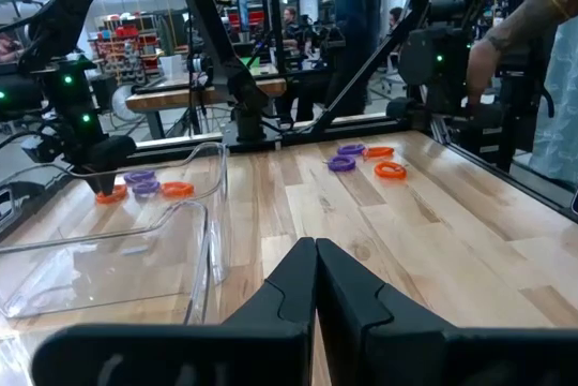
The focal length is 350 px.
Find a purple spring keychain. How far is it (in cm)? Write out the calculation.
Position in the image: (341, 164)
Endpoints: (328, 163), (354, 163)
Span in the image = 354 − 328 = 26 px
Actual span ≈ 4.7 cm
Distance from the camera = focal length × actual span / span in the image = 350 × 4.7 / 26 = 63.3 cm
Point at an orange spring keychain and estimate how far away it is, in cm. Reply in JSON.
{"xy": [118, 196], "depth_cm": 59.4}
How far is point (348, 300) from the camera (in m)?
0.070
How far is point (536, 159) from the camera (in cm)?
240.3
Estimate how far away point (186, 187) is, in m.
0.593
